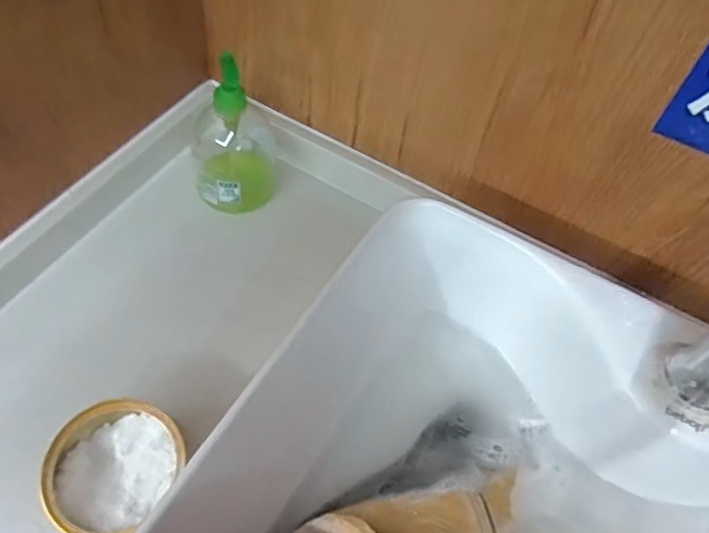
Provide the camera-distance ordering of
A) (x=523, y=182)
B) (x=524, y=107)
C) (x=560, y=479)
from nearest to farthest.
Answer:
(x=560, y=479) → (x=524, y=107) → (x=523, y=182)

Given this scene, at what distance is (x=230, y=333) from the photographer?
550mm

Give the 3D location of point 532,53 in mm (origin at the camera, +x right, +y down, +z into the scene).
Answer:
(132, -159, 455)

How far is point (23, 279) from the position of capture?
1.683 ft

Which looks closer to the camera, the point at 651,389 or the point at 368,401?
the point at 651,389

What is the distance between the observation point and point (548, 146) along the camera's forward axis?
1.639 ft

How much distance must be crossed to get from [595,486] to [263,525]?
236 mm

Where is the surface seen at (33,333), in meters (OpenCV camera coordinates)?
(-0.272, 0.057, 0.476)

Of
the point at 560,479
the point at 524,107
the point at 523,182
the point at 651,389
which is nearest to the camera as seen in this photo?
the point at 651,389

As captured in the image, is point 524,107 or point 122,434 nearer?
point 122,434

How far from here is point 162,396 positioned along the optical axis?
0.474 m

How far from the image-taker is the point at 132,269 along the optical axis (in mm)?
545

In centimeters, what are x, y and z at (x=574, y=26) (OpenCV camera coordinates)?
(15.2, -16.7, 42.5)

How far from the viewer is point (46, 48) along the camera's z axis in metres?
0.450

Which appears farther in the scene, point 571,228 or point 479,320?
point 571,228

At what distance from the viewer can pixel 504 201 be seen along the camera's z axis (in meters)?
0.562

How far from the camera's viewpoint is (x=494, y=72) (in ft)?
1.577

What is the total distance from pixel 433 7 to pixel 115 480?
436 millimetres

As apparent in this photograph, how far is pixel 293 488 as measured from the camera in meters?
0.406

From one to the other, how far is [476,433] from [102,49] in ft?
1.445

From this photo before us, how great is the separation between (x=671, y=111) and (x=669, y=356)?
0.560ft

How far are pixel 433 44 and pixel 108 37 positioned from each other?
27.6cm

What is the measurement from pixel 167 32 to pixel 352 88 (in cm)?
18.6
